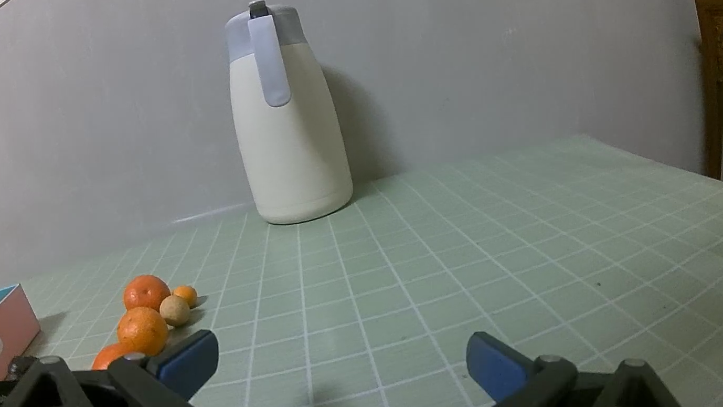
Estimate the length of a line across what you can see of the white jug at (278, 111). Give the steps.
Real span ~ 12.3 cm
Edges: (234, 122), (331, 98)
Apparent span = sqrt((331 - 234)**2 + (122 - 98)**2) = 100 px
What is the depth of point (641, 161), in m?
0.437
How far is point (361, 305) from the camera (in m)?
0.284
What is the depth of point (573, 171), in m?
0.449
